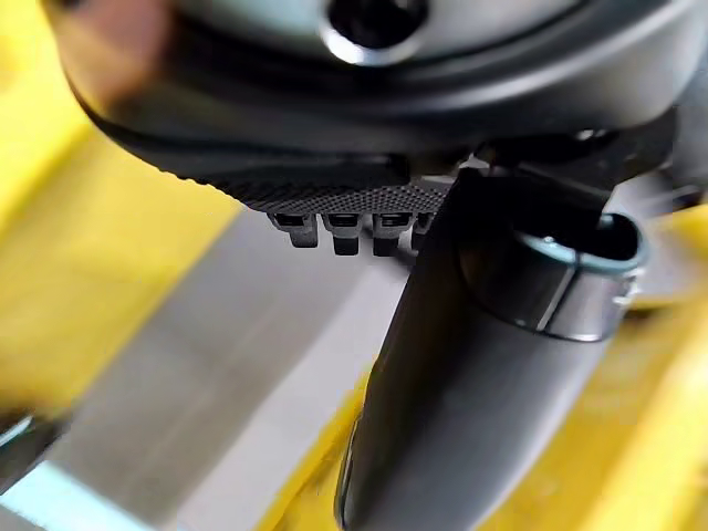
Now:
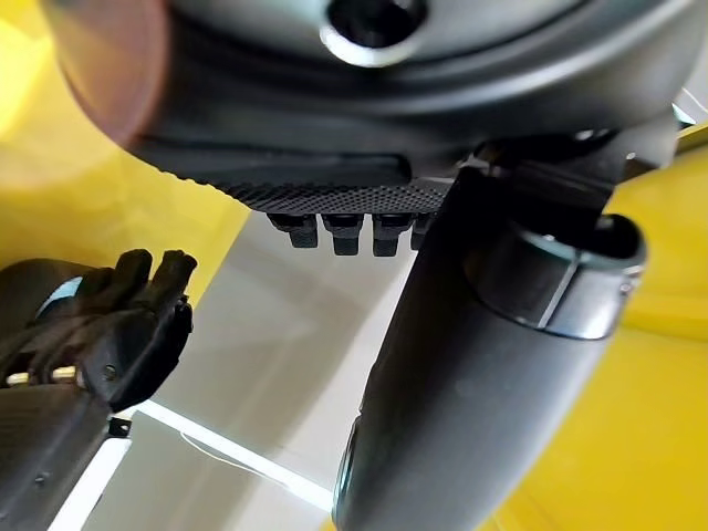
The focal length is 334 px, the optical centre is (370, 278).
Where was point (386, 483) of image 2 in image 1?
on the gripper
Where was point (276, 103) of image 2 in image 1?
on the gripper
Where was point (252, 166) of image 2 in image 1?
on the gripper
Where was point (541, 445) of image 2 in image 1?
on the gripper
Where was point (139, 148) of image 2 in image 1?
on the gripper
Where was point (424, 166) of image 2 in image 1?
on the gripper
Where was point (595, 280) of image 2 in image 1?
on the gripper
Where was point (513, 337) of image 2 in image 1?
on the gripper
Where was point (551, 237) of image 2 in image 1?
on the gripper
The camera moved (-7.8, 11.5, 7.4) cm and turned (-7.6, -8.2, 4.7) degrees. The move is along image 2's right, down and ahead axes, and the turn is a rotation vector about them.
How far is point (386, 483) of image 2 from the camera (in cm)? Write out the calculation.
In image 1: it moves with the camera, so can't triangulate
Estimated depth ~ 7.6 cm
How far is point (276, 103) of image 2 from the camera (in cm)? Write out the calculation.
In image 1: it moves with the camera, so can't triangulate
Estimated depth ~ 4.8 cm
